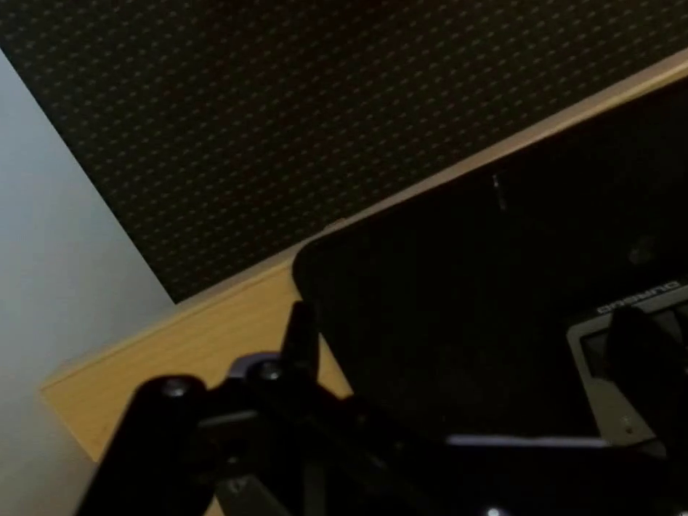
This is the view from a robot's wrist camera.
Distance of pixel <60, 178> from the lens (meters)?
Close to 0.971 meters.
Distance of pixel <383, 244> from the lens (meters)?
Close to 0.233 meters.
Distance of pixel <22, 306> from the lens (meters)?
Close to 0.754 meters.
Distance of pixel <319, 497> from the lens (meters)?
Close to 0.098 meters.
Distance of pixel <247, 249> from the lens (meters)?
Close to 1.108 meters.
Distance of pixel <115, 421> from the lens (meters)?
Close to 0.275 meters.
